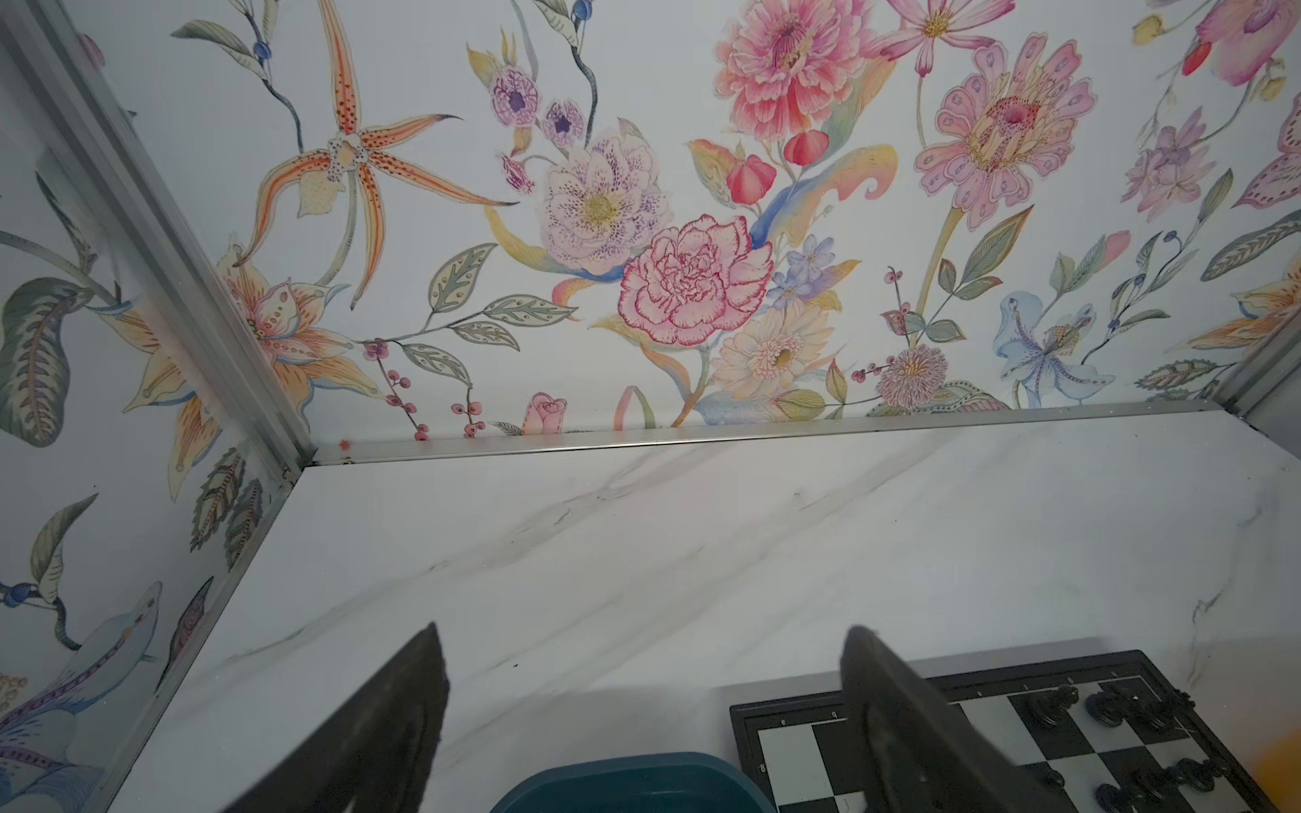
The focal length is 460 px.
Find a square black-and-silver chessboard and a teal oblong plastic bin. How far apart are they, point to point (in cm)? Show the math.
Square black-and-silver chessboard: at (793, 735), depth ≈ 29.6 cm
Teal oblong plastic bin: at (657, 783), depth ≈ 25.5 cm
Difference in the image plane ≈ 8.9 cm
Depth difference = 29.6 − 25.5 = 4.1 cm
Total distance = √(difference in the image plane² + depth difference²) = √(8.9² + 4.1²) = 9.8 cm
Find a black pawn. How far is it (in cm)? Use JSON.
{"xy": [1050, 704], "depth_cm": 30.4}
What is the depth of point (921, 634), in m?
0.37
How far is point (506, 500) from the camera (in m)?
0.45
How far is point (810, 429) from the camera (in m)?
0.55
